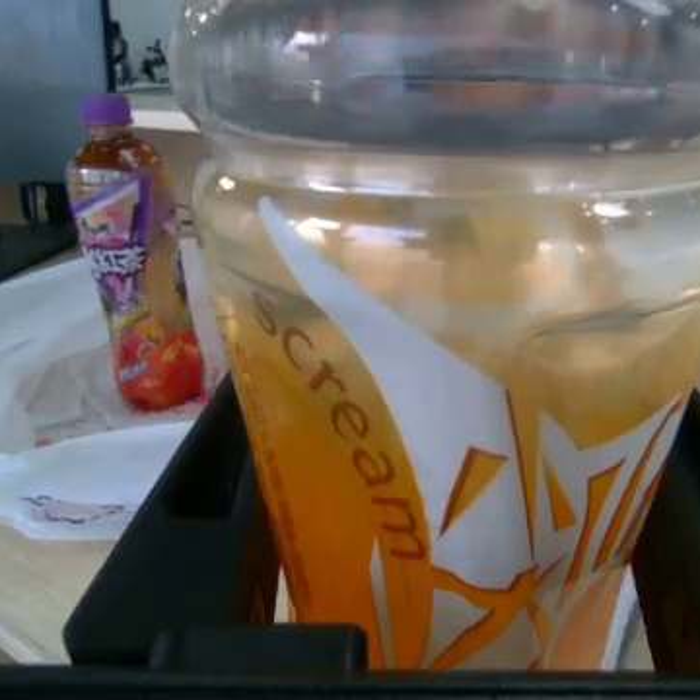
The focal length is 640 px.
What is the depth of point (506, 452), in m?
0.068
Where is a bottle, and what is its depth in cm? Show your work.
Position in the image: (119, 181)
Edges: (102, 97), (164, 407)
Span in pixels = sqrt((164 - 102)^2 + (407 - 97)^2) = 316 px
Real span ≈ 21.2 cm
Depth = focal length * real span / span in pixels = 640 * 21.2 / 316 = 42.9 cm
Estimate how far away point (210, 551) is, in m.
0.076
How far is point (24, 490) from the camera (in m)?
0.336
